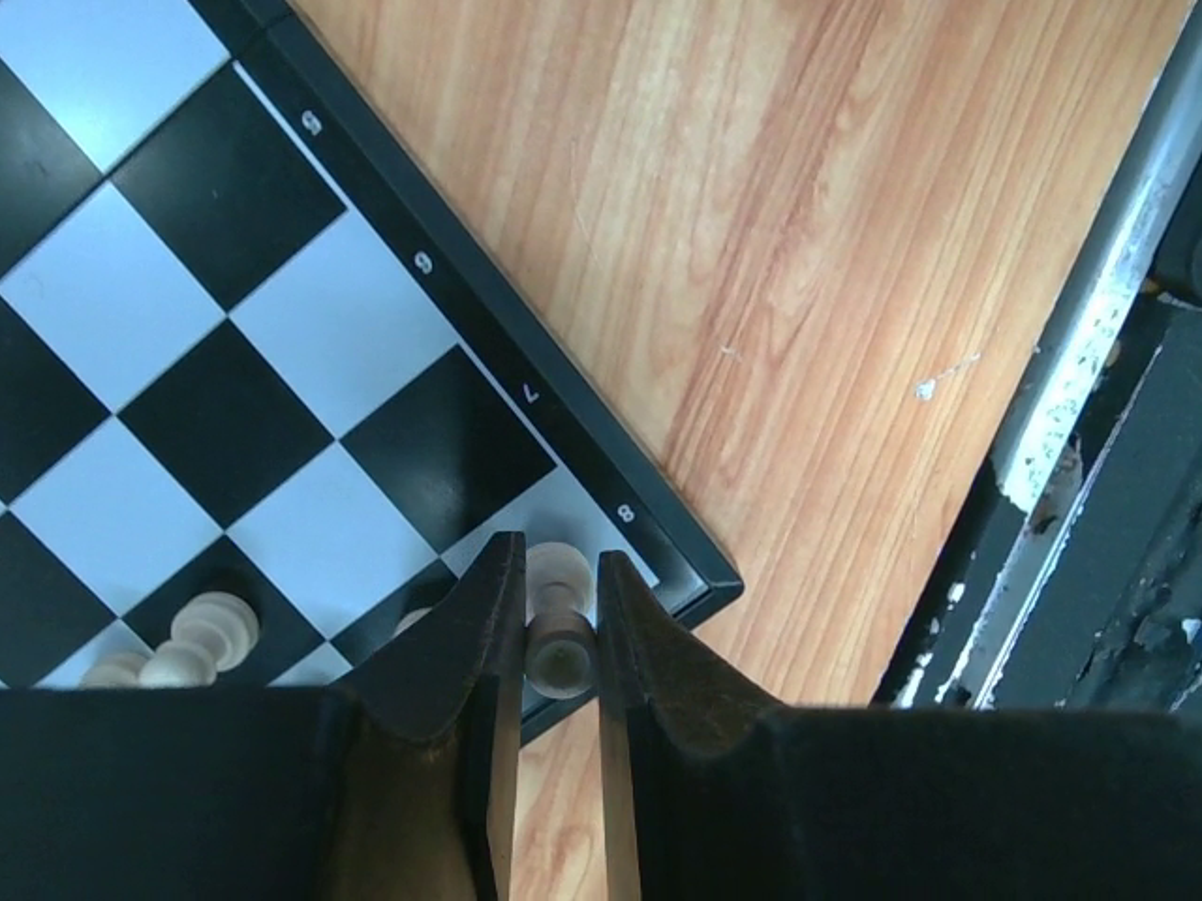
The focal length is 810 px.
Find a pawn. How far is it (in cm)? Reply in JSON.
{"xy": [211, 642], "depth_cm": 16.0}
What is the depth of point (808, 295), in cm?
17.0
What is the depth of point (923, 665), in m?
0.195
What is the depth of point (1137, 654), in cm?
19.1
